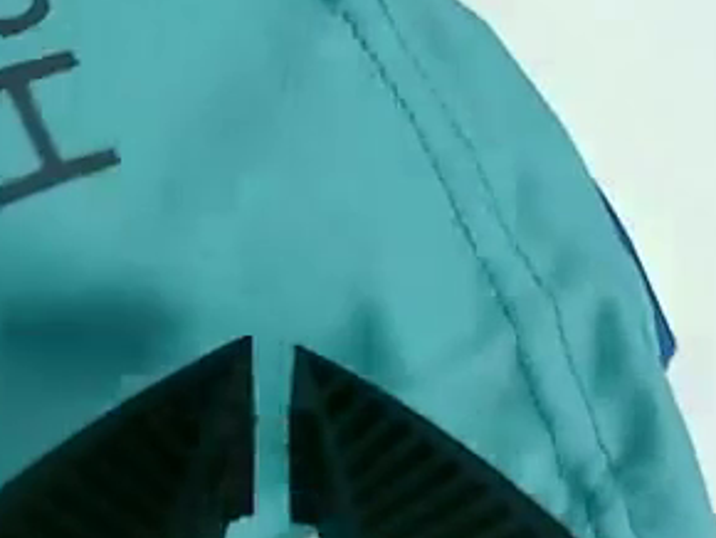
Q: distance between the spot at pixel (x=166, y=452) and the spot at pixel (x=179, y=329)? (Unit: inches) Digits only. 2.2
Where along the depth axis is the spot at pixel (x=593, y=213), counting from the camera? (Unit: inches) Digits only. 8.0
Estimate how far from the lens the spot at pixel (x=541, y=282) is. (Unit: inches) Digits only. 7.7
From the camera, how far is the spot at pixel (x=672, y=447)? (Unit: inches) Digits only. 8.1
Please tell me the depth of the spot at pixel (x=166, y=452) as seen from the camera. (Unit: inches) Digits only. 4.5
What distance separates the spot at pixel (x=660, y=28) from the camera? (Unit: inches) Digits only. 11.1
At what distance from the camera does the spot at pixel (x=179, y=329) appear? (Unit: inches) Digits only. 6.6
